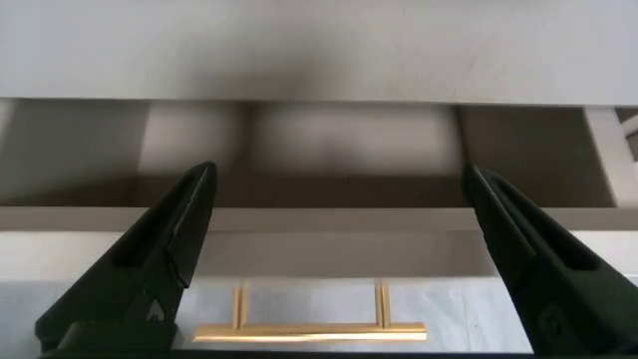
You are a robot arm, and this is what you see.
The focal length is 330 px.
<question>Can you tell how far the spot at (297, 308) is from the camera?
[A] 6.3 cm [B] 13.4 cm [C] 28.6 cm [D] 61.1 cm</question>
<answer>D</answer>
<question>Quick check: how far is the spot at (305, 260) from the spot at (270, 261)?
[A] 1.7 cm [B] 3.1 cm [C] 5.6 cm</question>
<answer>A</answer>
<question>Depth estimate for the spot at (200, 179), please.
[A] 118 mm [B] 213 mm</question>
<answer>A</answer>
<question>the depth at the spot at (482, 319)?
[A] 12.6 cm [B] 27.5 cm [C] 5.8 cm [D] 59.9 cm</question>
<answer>D</answer>
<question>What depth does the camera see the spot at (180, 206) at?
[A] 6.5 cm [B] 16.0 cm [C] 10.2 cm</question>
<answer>C</answer>
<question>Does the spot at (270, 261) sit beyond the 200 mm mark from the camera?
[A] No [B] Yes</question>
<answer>A</answer>
